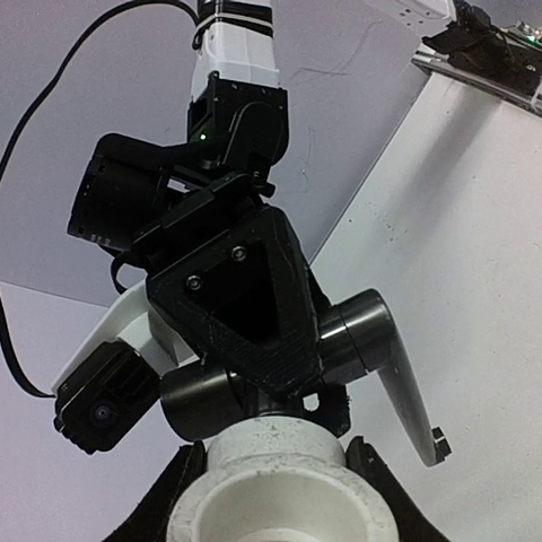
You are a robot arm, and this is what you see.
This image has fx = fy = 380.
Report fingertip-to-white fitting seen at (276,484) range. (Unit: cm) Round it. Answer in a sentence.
Distance from the claw tips to the white fitting seen at (276,484) is estimated at 3 cm.
